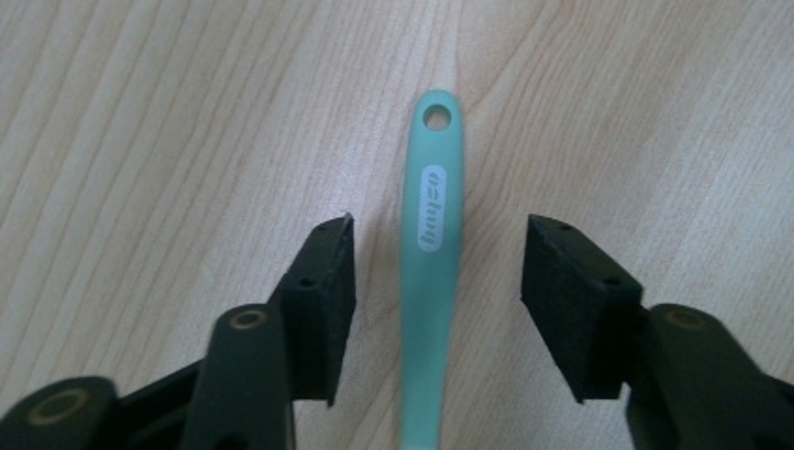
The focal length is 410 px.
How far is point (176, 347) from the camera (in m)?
0.13
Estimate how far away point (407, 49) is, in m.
0.12
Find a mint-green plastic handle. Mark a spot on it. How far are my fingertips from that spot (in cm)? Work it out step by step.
Where the fingertips would meet: at (431, 252), depth: about 11.4 cm
Mint-green plastic handle: at (433, 167), depth: about 11.7 cm
Ahead = object depth - fingertip depth = 11.7 - 11.4 = 0.3 cm
Right of the fingertips: about 0.1 cm
Down from the fingertips: about -2.4 cm
Total distance = sqrt(ahead^2 + right^2 + down^2) = sqrt(0.3^2 + 0.1^2 + (-2.4)^2) = 2.4 cm
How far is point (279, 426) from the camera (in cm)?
4.8
